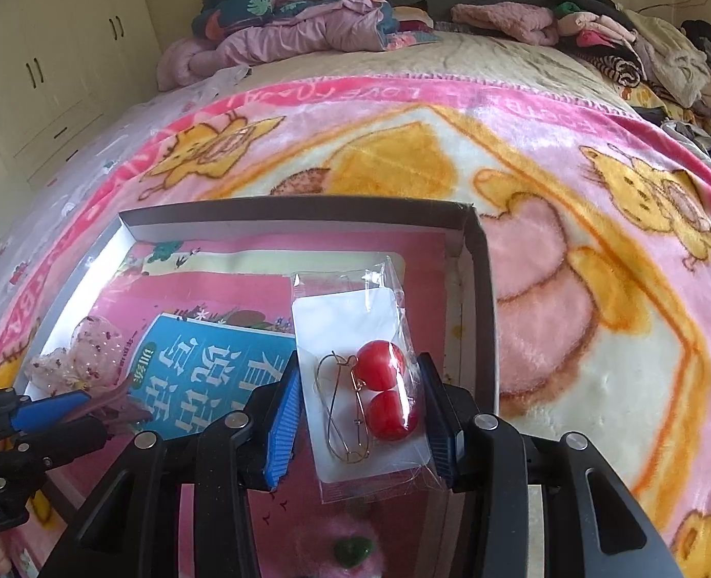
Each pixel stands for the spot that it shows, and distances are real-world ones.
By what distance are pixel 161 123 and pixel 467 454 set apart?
0.86 meters

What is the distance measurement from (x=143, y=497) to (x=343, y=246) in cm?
17.6

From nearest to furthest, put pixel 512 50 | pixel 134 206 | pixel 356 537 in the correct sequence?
1. pixel 356 537
2. pixel 134 206
3. pixel 512 50

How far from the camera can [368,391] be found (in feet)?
0.34

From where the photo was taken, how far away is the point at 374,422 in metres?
0.10

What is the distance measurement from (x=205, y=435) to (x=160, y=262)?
213mm

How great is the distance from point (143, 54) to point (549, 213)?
117.04 inches

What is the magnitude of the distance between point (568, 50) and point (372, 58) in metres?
0.95

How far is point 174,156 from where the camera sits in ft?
1.28

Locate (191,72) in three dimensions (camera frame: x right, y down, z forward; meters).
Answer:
(-0.731, -0.951, 1.008)

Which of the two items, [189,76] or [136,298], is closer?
[136,298]

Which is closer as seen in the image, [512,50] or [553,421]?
[553,421]

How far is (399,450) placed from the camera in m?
0.10

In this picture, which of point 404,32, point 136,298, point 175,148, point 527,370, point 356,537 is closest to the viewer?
point 356,537

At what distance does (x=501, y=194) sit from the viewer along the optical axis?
0.23 m

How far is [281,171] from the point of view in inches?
11.37

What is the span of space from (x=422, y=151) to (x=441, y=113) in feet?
0.37

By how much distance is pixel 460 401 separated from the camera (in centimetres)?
8.8

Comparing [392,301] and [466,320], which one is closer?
[392,301]

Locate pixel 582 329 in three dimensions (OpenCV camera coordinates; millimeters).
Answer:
(128, 24, 144)

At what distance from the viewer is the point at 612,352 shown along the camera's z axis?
0.13m

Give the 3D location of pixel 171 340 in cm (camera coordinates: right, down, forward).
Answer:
(-11.7, 3.3, 17.5)

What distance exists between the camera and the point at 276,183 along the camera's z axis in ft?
0.90
